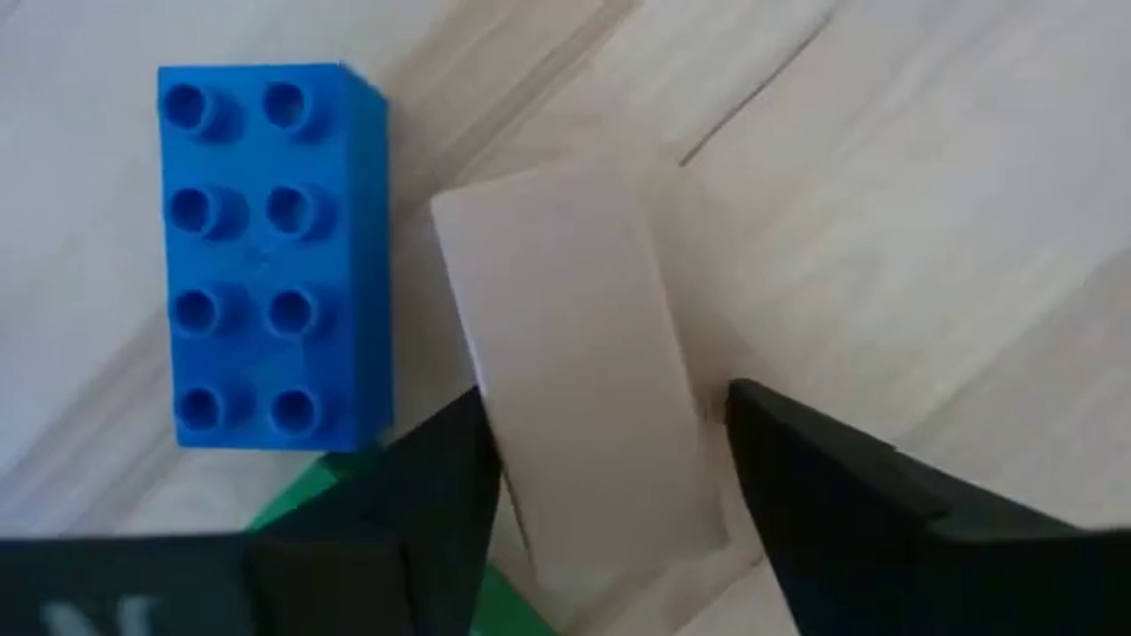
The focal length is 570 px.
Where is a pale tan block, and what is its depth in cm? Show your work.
Location: (584, 354)
Opposite edges: (487, 412), (683, 358)
Span in the image = √((683 − 487)² + (412 − 358)²) = 203 px
Real span ≈ 3.0 cm
Distance = focal length × real span / span in the image = 570 × 3.0 / 203 = 8.4 cm
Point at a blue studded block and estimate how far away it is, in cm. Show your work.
Location: (274, 257)
Opposite edges: (271, 67), (281, 450)
Span in the image = √((281 − 271)² + (450 − 67)²) = 383 px
Real span ≈ 5.9 cm
Distance = focal length × real span / span in the image = 570 × 5.9 / 383 = 8.8 cm
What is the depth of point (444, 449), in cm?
7.8
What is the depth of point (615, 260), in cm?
8.3
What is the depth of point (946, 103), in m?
0.103
